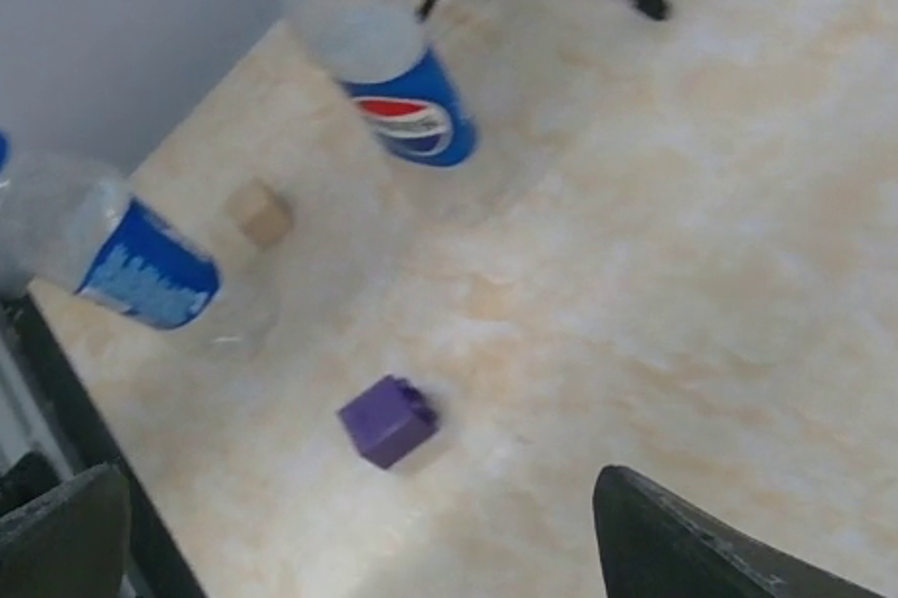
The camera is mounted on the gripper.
Question: Move the bottle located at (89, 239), not the camera: which way, horizontally, gets it centred in the image?
a. right
b. left
Answer: a. right

Question: So in this shot, is the bottle right or left of the purple cube located at (391, 418)?
a. right
b. left
Answer: b. left

Question: Ignoring horizontal offset, is the purple cube located at (391, 418) down or up from the bottle in the frame?
a. down
b. up
Answer: a. down

Question: Does moving the gripper forward 140 mm result in the fingertips passing the purple cube located at (391, 418)?
a. No
b. Yes
Answer: a. No

